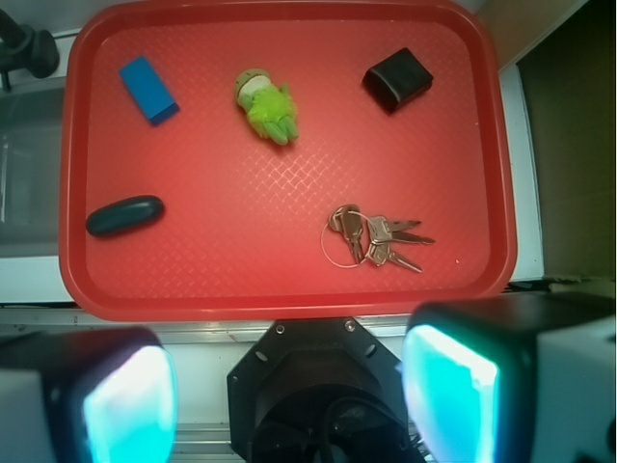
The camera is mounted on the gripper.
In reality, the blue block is 3.0 cm wide.
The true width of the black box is 5.3 cm.
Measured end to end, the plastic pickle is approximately 7.0 cm.
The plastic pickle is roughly 2.6 cm across.
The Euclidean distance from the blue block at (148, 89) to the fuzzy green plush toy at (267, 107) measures 11.4 cm.
